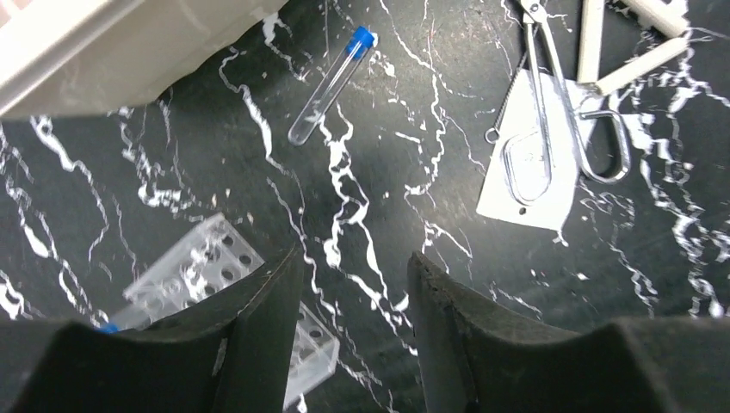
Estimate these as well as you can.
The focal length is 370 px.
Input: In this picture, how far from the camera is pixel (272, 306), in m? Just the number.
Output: 0.101
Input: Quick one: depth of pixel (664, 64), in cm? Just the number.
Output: 23.1
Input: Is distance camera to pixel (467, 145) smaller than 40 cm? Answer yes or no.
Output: yes
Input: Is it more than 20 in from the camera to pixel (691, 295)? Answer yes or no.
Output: no
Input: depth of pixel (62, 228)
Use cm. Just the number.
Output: 27.5
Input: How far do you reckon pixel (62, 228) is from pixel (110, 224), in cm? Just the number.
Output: 3.8
